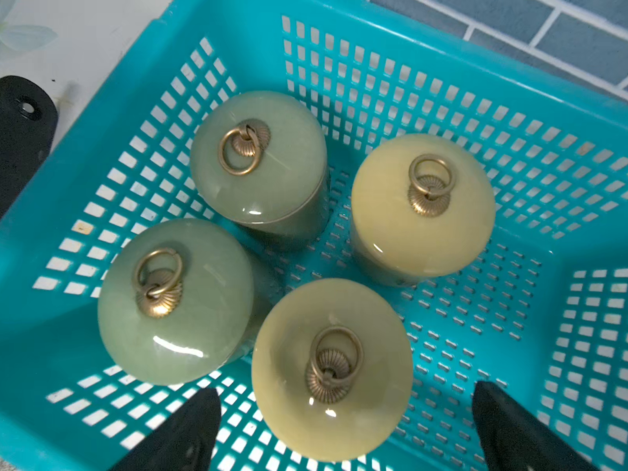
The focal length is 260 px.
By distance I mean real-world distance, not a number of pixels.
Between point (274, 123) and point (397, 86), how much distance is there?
0.090 m

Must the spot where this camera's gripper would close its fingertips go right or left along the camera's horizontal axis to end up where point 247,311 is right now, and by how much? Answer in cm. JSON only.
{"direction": "left", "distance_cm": 4.7}

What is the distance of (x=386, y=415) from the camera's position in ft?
0.388

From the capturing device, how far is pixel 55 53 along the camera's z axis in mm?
318

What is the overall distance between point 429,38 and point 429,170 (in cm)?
7.9

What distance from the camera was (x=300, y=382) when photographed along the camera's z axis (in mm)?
120

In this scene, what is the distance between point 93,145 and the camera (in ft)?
0.491

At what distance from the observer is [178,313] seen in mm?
135

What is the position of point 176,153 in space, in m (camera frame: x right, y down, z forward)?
(-0.093, -0.052, 0.191)

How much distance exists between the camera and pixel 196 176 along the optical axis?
160 millimetres

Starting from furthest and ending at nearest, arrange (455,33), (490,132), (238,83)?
(455,33), (238,83), (490,132)

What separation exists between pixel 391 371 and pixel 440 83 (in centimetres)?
16.5

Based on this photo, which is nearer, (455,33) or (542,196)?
(542,196)

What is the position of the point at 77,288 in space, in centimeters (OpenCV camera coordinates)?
(-13.7, 2.9, 16.6)

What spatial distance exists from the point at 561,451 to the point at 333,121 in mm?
222

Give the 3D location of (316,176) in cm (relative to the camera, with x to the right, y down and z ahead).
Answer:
(0.3, -3.2, 15.5)

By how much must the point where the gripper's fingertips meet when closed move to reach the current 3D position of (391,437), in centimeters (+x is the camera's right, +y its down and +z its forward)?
(4.4, 8.7, 9.7)

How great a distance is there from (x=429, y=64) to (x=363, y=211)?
98mm

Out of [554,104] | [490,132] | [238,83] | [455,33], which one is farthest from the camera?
[455,33]

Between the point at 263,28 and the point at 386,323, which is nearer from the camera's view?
the point at 386,323

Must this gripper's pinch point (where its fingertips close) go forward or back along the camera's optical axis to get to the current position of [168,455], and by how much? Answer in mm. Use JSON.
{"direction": "back", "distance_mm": 20}

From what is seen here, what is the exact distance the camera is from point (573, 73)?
25.5 cm

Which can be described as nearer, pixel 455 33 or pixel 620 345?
pixel 620 345

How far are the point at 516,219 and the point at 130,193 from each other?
0.292 m

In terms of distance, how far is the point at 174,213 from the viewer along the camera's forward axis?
0.669ft

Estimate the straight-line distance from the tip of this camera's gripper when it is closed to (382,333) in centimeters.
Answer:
4.1

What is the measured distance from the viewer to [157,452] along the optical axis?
70 mm
